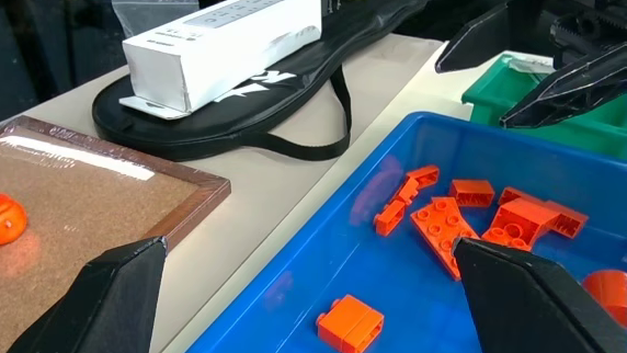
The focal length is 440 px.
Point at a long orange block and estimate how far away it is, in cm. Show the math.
Position in the image: (353, 325)
Endpoints: (333, 348), (364, 303)
Span in pixels = √((364 - 333)² + (348 - 303)²) = 55 px
Physical span ≈ 3.2 cm
Distance from the camera = focal length × physical span / span in pixels = 440 × 3.2 / 55 = 25.6 cm
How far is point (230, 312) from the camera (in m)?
0.204
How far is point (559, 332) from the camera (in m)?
0.065
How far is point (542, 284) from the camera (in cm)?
7.1
